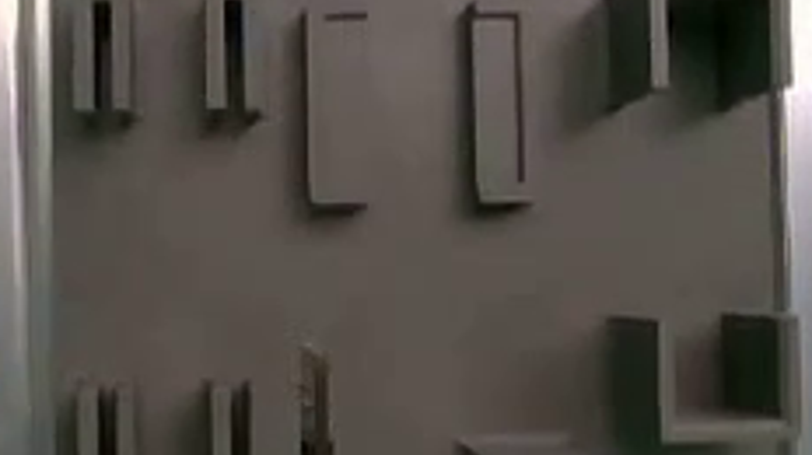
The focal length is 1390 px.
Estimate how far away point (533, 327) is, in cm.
40.0
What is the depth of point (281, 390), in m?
0.397
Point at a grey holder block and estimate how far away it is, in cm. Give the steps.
Pixel: (712, 393)
Opposite edges: (610, 381), (796, 381)
Size in the image = 796 - 610 = 186 px
True size ≈ 5.0 cm
Distance = focal length · true size / size in the image = 1390 · 5.0 / 186 = 37.4 cm
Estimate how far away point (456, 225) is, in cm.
40.0
